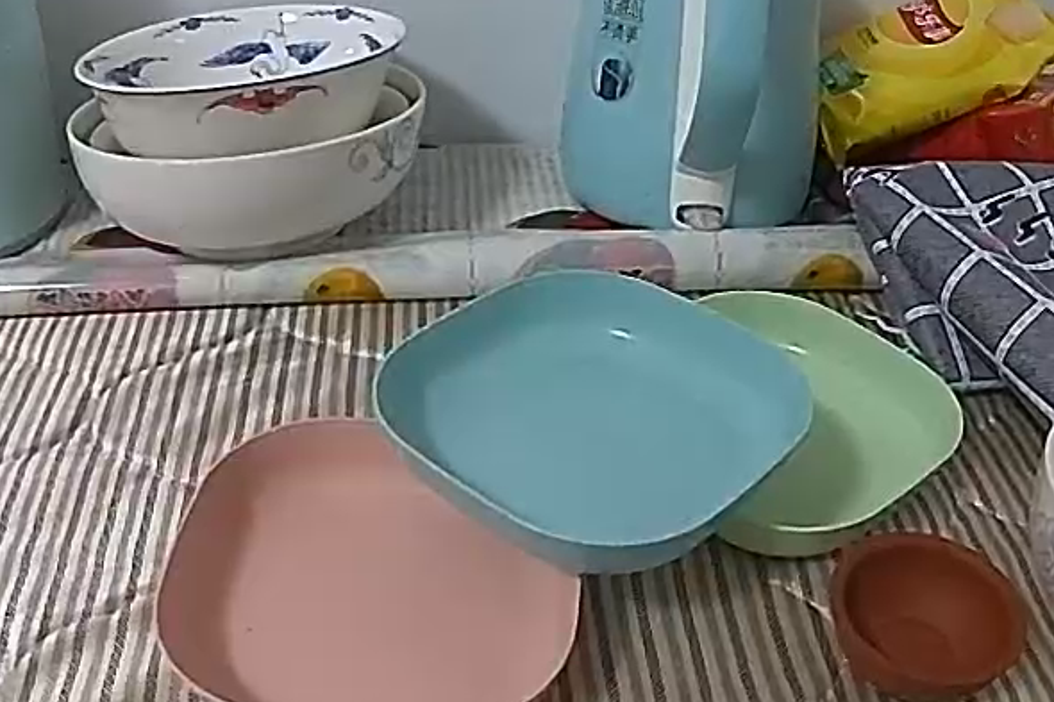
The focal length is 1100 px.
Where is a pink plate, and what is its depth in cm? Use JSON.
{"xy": [327, 597], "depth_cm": 38.2}
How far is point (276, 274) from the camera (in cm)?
51.8
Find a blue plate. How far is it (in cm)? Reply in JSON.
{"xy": [586, 411], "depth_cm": 41.9}
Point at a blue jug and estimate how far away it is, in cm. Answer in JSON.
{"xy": [695, 58], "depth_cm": 52.0}
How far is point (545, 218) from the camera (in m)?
0.615
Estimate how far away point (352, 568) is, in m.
0.392
